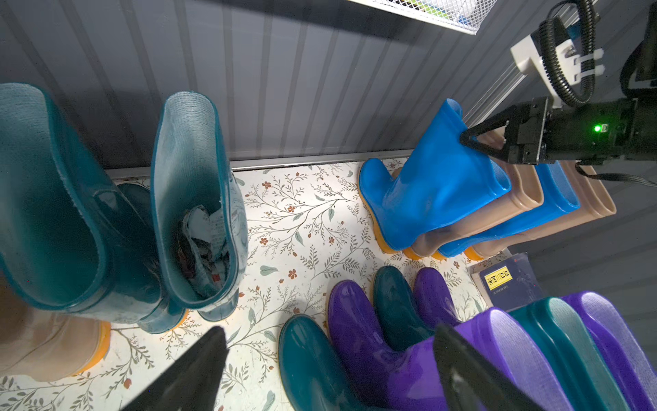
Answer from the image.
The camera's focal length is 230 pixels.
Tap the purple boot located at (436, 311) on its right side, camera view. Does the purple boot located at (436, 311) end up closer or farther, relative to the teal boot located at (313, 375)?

closer

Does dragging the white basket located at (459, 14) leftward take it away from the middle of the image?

no

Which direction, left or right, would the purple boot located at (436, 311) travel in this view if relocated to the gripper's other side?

left

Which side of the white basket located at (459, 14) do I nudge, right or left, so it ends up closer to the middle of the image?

right

